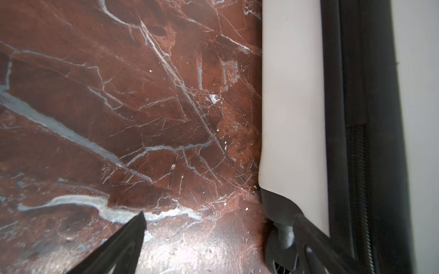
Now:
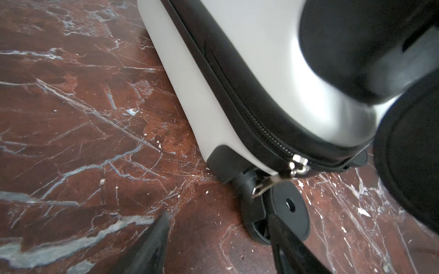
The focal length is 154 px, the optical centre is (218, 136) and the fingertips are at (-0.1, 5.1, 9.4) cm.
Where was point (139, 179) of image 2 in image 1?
[201, 175]
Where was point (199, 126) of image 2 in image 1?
[278, 162]
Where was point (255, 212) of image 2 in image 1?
[285, 259]
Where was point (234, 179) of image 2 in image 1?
[280, 224]
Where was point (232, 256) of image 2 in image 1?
[244, 268]
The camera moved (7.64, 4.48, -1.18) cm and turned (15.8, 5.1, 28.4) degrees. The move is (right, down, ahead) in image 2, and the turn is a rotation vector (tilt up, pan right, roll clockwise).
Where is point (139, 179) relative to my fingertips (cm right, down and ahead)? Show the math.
Same point in image 1: (201, 175)
Lens distortion: small
With the camera's turn undone = (201, 175) rotated by (-15.8, -5.1, -28.4) degrees = (219, 231)
Disparity in x = 219 - 139 = 80 px
Pixels from centre = 219 - 218 = 1 px
Depth = (focal length · move right - pixels from centre · move ahead) / disparity = (154 · 7.64 - 1 · (-1.18)) / 80 = (1176.56 - (-1.18)) / 80 = 1177.74 / 80 = 14.7 cm
Right of the camera ≈ -7.5 cm
Down from the camera ≈ 3.8 cm
Offset = (right, down, depth) - fingertips = (-7.5, 3.8, 14.7) - (-0.1, 5.1, 9.4) = (-7.4, -1.3, 5.3) cm
If I closed now, would that point be between the fingertips? no
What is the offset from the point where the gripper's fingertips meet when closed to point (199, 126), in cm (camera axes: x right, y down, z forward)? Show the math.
Same point in image 1: (278, 162)
Lens distortion: small
With the camera's turn undone = (278, 162) rotated by (-15.8, -5.1, -28.4) degrees = (282, 175)
Disparity in x = 282 - 199 = 83 px
Pixels from centre = 282 - 218 = 64 px
Depth = (focal length · move right - pixels from centre · move ahead) / disparity = (154 · 7.64 - 64 · (-1.18)) / 83 = (1176.56 - (-75.52)) / 83 = 1252.08 / 83 = 15.1 cm
Right of the camera = (x - centre x) · depth / focal length = (199 - 218) · 15.1 / 154 = -1.9 cm
Down from the camera = (y - centre y) · depth / focal length = (126 - 136) · 15.1 / 154 = -1.0 cm
Offset = (right, down, depth) - fingertips = (-1.9, -1.0, 15.1) - (-0.1, 5.1, 9.4) = (-1.8, -6.1, 5.7) cm
If I closed now, would that point be between the fingertips? no
